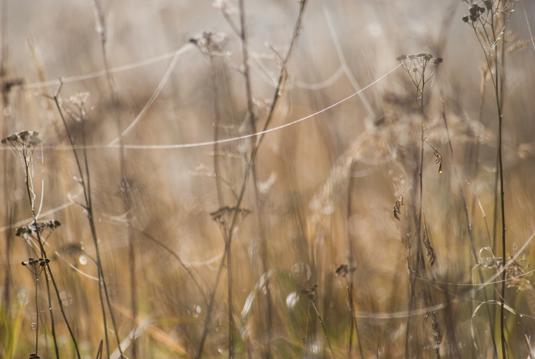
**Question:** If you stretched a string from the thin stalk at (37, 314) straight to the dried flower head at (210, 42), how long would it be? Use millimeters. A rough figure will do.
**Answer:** 397

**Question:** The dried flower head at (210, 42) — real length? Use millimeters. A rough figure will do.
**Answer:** 51

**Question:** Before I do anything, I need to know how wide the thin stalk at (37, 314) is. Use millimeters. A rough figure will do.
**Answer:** 2

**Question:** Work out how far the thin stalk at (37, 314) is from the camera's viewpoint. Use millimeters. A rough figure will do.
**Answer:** 450

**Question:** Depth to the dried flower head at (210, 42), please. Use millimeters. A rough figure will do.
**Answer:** 629

